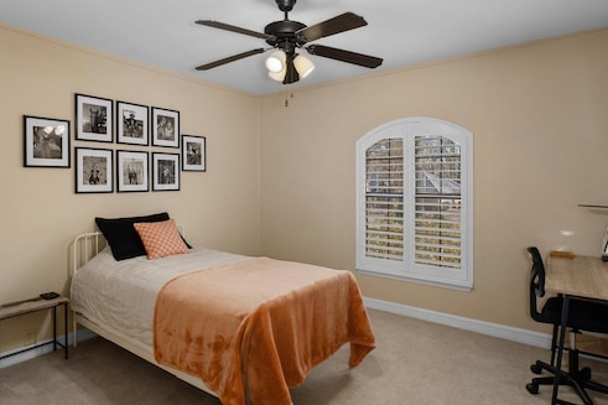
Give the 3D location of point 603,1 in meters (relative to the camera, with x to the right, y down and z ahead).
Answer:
(2.09, -1.41, 2.54)

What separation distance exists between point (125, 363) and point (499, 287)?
3.41 metres

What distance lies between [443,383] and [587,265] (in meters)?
1.37

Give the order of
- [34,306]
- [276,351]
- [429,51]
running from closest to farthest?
[276,351], [34,306], [429,51]

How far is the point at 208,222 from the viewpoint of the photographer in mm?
4602

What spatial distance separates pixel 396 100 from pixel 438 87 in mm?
466

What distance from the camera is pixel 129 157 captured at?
3.75 meters

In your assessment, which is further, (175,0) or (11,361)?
(11,361)

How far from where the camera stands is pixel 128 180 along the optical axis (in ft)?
12.3

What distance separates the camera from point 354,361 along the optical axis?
2.94m

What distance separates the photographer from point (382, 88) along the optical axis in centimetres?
416

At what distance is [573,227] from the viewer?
3182 mm

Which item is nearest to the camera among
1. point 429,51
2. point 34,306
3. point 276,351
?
point 276,351

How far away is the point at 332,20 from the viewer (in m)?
1.97

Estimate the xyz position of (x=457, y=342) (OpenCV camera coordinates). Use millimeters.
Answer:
(1414, 1283, 3462)

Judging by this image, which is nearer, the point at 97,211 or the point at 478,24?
the point at 478,24

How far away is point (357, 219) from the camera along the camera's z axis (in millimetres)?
4409

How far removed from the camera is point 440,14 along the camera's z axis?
8.96 feet

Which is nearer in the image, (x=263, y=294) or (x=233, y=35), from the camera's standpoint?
(x=263, y=294)

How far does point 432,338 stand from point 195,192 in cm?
304

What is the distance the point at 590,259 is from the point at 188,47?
12.7ft

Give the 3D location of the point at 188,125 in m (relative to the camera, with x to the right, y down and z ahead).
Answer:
(-1.38, -0.92, 4.32)

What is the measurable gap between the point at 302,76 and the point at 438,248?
2336 mm
